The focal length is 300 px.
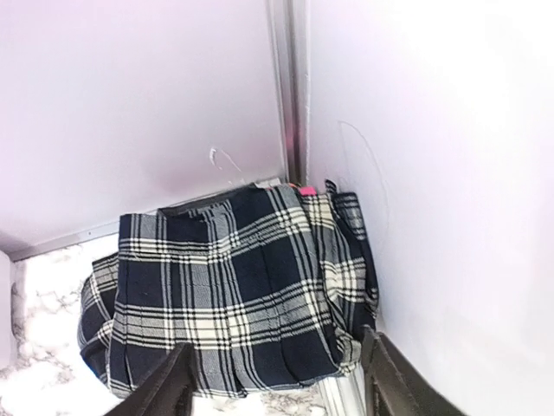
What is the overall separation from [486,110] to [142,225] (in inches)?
11.26

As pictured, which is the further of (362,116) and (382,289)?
(382,289)

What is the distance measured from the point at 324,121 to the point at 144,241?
213mm

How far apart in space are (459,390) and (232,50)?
0.334m

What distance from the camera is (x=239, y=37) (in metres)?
0.263

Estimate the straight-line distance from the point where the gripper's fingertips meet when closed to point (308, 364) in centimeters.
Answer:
14.4

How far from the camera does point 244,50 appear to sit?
27.8 centimetres

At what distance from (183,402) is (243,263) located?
0.660ft

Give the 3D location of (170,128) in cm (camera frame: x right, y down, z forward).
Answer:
(-12.3, -9.5, 34.5)

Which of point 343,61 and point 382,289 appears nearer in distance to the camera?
point 343,61

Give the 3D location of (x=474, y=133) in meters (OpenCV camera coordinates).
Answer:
(0.074, -0.026, 0.088)

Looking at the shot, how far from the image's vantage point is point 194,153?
0.394m

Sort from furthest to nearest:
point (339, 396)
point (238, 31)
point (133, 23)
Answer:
point (339, 396), point (238, 31), point (133, 23)

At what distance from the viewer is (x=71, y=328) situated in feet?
1.278

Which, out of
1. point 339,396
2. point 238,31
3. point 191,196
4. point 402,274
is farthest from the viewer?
point 191,196

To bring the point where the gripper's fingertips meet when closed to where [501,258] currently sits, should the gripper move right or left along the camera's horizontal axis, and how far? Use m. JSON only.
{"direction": "right", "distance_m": 0.083}

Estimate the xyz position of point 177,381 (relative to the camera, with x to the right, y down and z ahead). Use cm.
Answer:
(-2.5, 4.7, 6.8)

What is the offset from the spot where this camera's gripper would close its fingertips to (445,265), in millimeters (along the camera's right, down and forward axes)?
(85, -23, 34)

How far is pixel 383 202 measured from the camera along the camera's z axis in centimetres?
19.4

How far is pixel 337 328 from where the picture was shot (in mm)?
223

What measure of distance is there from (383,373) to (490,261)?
0.064 metres

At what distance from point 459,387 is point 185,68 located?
346 millimetres

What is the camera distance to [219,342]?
0.243 metres

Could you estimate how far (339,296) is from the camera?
23.1 cm

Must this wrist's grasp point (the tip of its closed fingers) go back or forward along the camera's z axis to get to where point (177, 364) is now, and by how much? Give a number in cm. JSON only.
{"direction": "back", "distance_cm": 2.1}

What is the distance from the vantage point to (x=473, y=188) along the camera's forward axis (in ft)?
0.316

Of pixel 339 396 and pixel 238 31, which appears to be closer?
pixel 238 31
